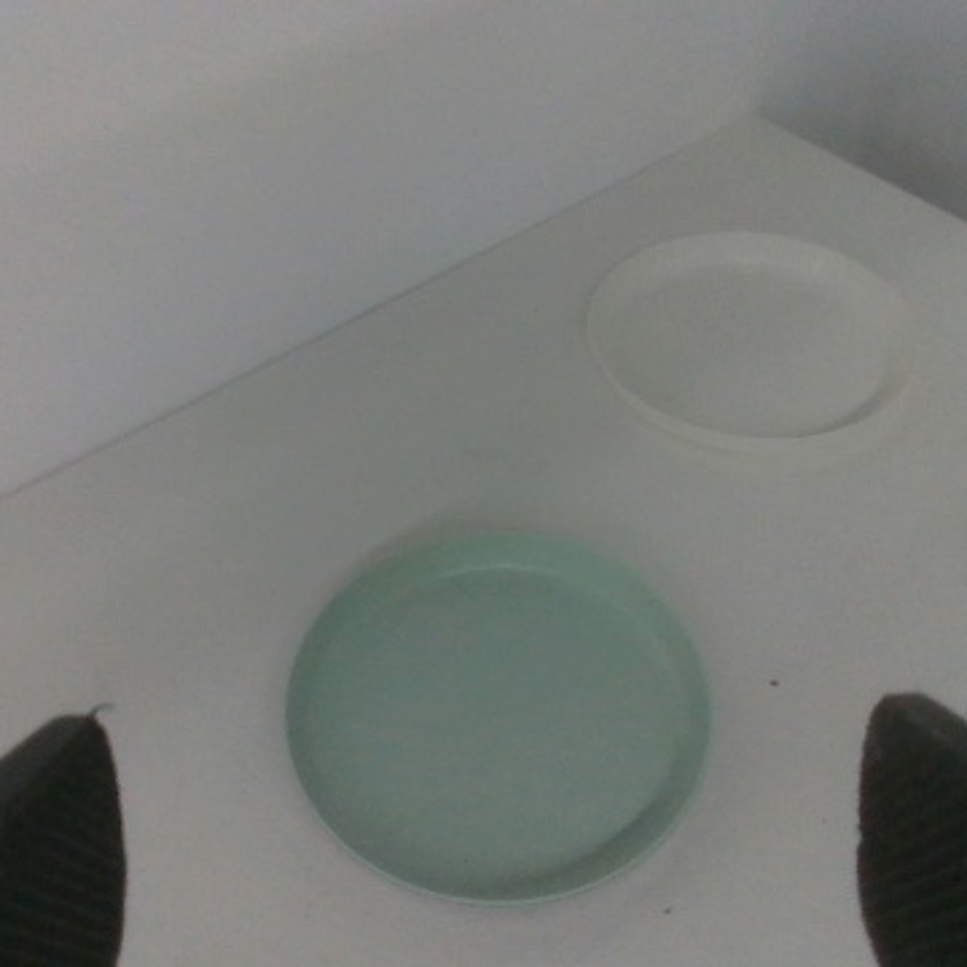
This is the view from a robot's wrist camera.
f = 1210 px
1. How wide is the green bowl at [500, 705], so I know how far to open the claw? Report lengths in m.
0.19 meters
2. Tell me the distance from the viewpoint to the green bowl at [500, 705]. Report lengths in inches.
22 inches
